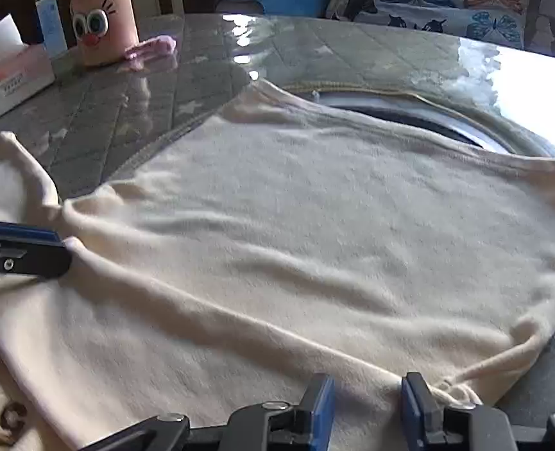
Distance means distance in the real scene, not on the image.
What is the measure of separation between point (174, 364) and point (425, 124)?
0.838ft

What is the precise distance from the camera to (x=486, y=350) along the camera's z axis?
0.175 metres

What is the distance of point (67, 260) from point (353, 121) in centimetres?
22.1

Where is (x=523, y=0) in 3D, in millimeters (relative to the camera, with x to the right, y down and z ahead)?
(819, -821, 1379)

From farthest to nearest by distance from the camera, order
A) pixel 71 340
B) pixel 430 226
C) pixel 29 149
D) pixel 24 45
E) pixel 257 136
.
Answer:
pixel 24 45, pixel 29 149, pixel 257 136, pixel 430 226, pixel 71 340

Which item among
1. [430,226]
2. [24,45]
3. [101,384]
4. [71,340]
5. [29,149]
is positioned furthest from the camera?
[24,45]

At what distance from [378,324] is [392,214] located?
0.081 metres

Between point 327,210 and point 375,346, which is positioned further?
point 327,210

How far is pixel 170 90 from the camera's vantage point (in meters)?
0.453

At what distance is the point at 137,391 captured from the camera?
0.592 ft

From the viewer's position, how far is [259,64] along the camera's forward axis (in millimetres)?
477

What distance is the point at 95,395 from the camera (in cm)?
18.1

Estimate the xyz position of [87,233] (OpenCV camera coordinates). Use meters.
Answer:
(-0.113, 0.003, 0.266)

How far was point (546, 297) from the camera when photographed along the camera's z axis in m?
0.189

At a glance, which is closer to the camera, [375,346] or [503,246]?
[375,346]

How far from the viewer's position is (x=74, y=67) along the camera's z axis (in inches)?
23.41

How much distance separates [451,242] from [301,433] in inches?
6.80

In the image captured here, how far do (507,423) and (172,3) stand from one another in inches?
119.35

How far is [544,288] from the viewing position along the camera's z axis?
19.5 cm

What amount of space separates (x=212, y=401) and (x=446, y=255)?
0.445 feet

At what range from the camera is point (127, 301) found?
0.215 m

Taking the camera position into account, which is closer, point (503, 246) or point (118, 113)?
point (503, 246)

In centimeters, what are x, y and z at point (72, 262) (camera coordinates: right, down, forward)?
(-11.1, 1.7, 23.9)
